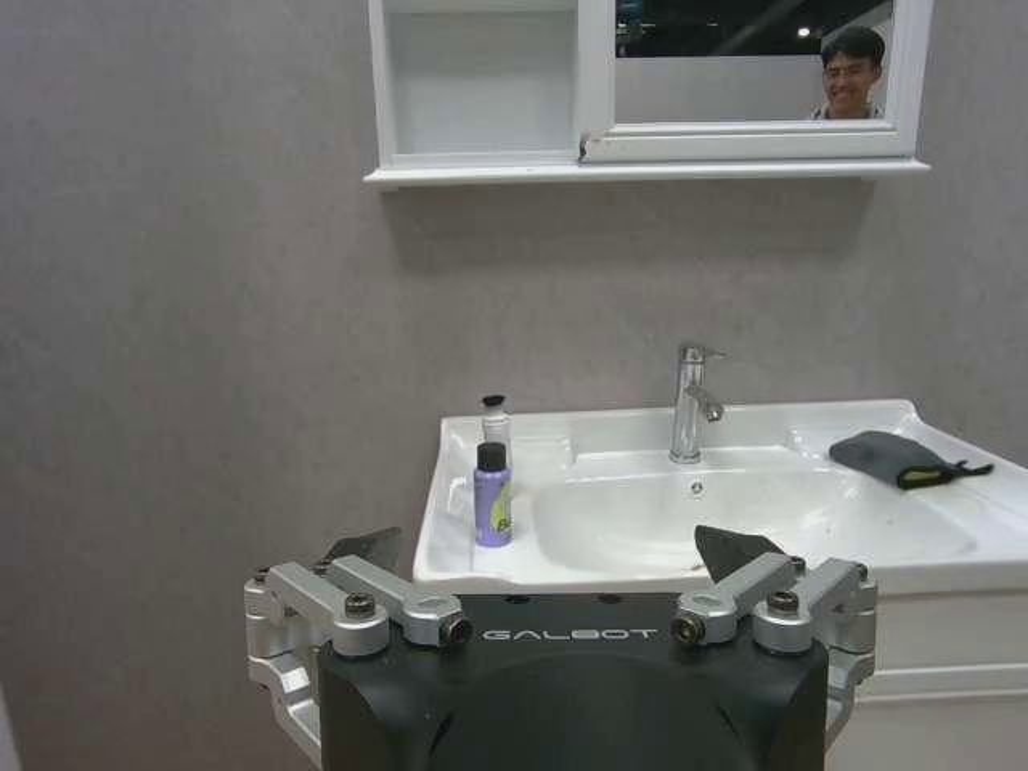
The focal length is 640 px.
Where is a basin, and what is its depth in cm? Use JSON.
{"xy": [723, 514], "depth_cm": 98.0}
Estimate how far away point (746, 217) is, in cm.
101.7
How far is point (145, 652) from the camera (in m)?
1.146
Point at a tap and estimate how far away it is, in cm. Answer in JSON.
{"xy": [691, 403], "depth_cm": 100.6}
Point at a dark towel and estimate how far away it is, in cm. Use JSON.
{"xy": [895, 458], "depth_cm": 92.1}
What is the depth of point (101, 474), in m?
1.063
